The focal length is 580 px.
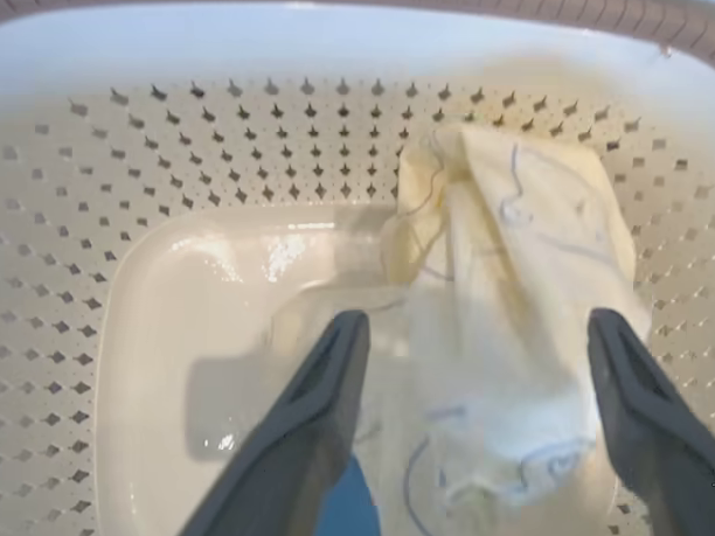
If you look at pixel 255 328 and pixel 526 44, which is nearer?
pixel 526 44

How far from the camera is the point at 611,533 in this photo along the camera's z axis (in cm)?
20.5

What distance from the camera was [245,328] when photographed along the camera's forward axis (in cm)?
29.5

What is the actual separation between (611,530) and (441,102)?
0.174 metres

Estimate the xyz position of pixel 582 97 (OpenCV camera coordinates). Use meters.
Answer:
(0.076, -0.059, 0.186)

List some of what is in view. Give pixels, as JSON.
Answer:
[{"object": "clothes", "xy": [506, 322]}]

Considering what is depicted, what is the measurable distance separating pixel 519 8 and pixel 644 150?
0.206ft

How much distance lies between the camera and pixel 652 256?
0.190 metres

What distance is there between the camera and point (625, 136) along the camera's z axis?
0.600 ft

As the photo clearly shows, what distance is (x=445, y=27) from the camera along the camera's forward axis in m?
0.179

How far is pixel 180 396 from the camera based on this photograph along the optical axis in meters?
0.291

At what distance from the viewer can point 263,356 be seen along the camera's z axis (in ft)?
0.957

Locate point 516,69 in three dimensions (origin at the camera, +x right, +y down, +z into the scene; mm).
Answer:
(53, -68, 188)

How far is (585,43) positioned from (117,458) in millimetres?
261

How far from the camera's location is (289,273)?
0.295 meters

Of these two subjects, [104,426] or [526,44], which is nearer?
[526,44]

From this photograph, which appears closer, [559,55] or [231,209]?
[559,55]

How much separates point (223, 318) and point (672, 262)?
8.09 inches
